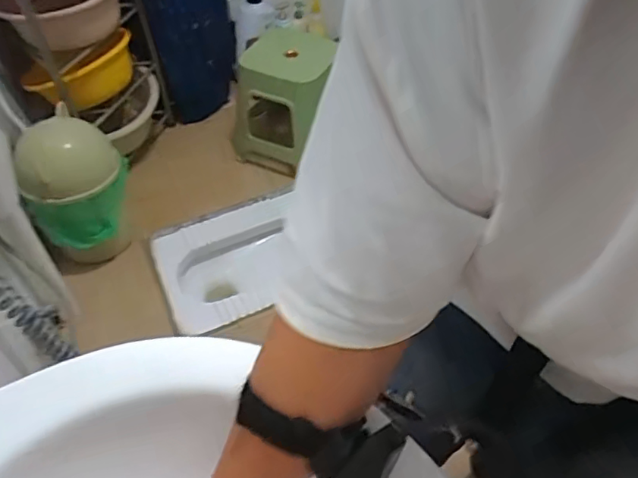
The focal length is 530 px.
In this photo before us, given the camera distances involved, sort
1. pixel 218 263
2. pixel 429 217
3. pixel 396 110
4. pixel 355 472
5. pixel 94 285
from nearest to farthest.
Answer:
1. pixel 396 110
2. pixel 429 217
3. pixel 355 472
4. pixel 94 285
5. pixel 218 263

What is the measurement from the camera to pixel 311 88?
61.92 inches

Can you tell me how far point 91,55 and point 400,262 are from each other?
1423 mm

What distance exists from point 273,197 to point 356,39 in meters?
1.470

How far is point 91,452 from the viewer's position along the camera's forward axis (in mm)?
426

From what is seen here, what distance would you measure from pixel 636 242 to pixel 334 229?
13.7 centimetres

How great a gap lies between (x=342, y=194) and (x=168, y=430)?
0.293m

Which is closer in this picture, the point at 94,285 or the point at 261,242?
the point at 94,285

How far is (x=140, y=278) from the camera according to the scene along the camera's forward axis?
4.900ft

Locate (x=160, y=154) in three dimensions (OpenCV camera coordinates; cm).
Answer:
(-54.5, -29.0, 183.3)

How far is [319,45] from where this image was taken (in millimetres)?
1598

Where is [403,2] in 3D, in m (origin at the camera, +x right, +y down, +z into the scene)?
(0.030, -0.084, 0.188)

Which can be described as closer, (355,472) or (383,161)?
(383,161)

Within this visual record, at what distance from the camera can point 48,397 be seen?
0.424 m

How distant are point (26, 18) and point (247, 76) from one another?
55.0 cm

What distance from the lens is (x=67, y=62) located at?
1.415m

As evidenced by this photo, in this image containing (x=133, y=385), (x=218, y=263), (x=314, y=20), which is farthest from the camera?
(x=314, y=20)

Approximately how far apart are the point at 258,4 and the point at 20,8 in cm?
88.3

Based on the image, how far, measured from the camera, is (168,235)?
1.559 metres

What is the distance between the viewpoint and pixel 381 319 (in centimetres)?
31.0

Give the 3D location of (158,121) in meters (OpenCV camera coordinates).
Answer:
(-0.543, -0.397, 1.800)

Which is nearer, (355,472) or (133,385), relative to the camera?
(355,472)

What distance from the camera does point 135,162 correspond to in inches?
67.98
